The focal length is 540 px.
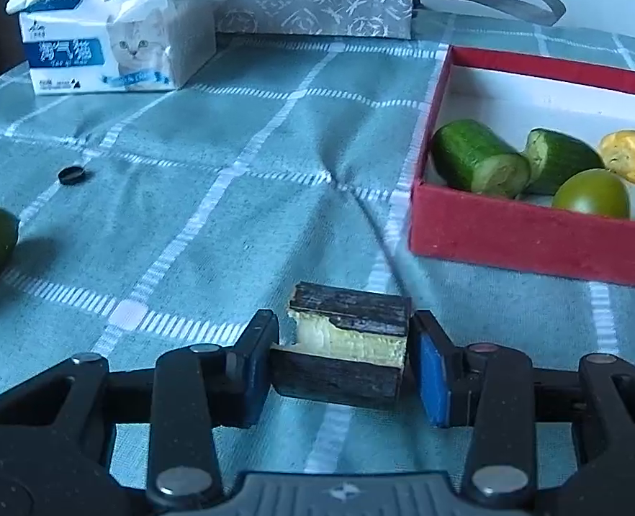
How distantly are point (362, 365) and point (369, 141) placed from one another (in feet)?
0.63

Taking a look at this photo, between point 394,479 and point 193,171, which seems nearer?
point 394,479

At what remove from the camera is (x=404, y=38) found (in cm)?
42.2

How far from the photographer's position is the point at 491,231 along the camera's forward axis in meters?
0.20

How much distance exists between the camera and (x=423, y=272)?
0.700 feet

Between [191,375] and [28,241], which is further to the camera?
[28,241]

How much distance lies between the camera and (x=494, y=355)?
0.10 metres

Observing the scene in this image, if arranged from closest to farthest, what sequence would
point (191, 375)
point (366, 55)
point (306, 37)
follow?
point (191, 375), point (366, 55), point (306, 37)

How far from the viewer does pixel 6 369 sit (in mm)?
174

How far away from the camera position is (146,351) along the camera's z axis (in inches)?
7.25

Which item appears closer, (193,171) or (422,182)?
(422,182)

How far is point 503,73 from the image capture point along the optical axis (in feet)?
1.09

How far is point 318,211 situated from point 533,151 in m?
0.11

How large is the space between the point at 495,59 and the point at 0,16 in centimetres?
96.2

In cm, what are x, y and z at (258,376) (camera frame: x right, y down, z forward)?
(-1.3, 2.6, 11.4)

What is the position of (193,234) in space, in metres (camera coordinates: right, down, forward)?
(-0.055, -0.010, 0.235)

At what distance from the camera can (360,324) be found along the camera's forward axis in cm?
12.8

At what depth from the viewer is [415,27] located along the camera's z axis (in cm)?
47.0

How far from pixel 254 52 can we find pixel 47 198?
9.33 inches

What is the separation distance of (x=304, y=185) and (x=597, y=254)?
0.14 metres

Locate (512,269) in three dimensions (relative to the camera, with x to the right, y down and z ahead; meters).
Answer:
(0.080, 0.006, 0.212)

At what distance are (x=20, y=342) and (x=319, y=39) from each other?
0.36 m

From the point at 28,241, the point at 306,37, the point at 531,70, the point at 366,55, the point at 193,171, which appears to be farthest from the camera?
the point at 306,37
